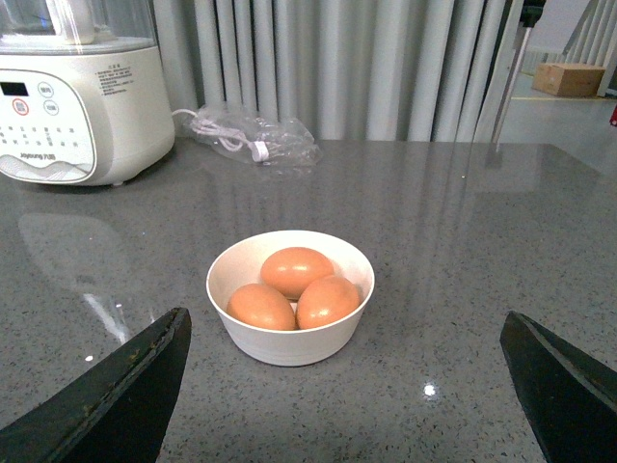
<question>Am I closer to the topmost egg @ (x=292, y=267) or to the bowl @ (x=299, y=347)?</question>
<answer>the bowl</answer>
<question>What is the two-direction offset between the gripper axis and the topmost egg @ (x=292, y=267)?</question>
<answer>0.021 m to the left, then 0.097 m down</answer>
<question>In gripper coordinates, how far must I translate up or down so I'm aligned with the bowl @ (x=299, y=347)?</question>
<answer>0.112 m down</answer>
